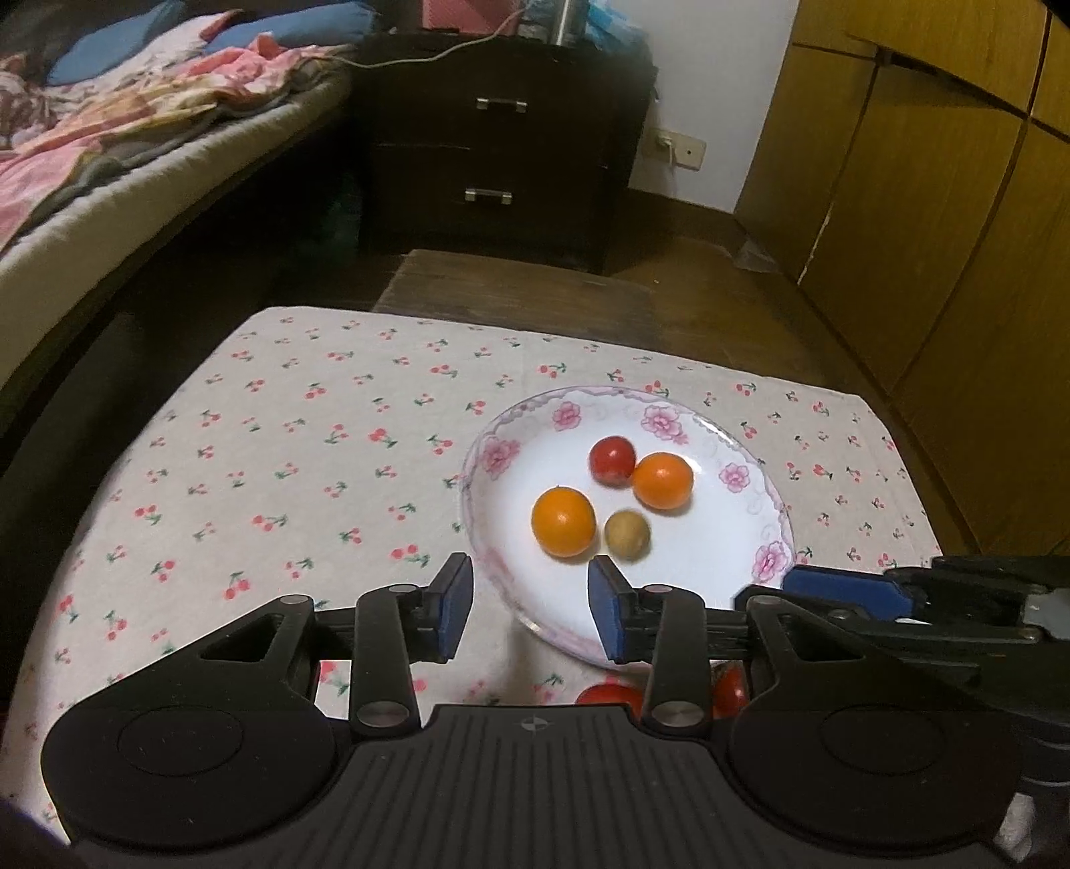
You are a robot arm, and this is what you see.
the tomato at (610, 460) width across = 3 cm
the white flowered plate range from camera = 28 cm
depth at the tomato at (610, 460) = 29 cm
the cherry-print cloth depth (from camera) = 28 cm
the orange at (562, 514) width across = 3 cm
